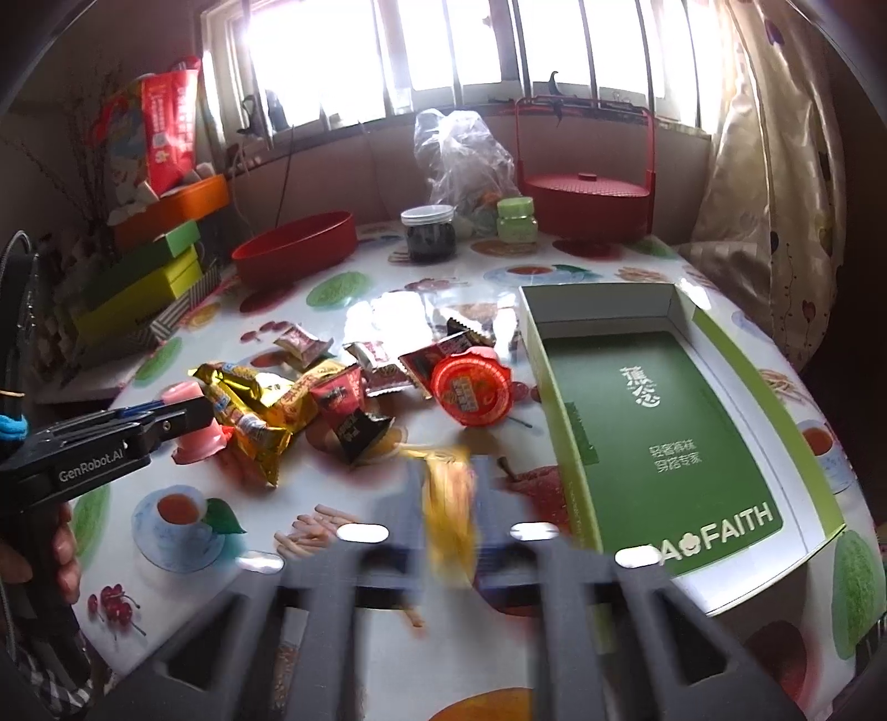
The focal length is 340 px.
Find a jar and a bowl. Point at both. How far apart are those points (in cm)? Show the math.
Jar: at (430, 233), depth: about 41.3 cm
Bowl: at (294, 247), depth: about 41.7 cm
Difference across the image: about 18.9 cm
Depth difference = 41.7 - 41.3 = 0.4 cm
Straight-line distance = sqrt(difference across the image^2 + depth difference^2) = sqrt(18.9^2 + 0.4^2) = 18.9 cm
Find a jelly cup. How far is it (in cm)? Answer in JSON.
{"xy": [200, 446], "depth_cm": 16.1}
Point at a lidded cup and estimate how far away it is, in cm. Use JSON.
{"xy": [472, 386], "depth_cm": 19.2}
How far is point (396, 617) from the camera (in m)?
0.123
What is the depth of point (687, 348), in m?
0.224
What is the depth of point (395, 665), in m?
0.105
